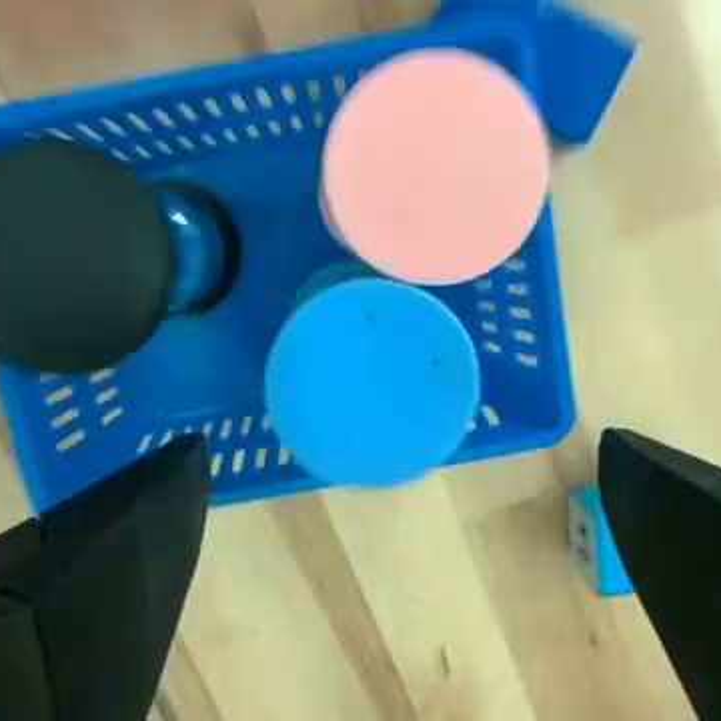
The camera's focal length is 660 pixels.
camera range to the blue cap at column 375, row 381: 134 mm
camera range to the pink cap at column 435, row 165: 127 mm
camera range to the black cap at column 53, row 255: 127 mm
the pink cap at column 435, row 165 grasp width: 44 mm
the blue cap at column 375, row 381 width: 44 mm
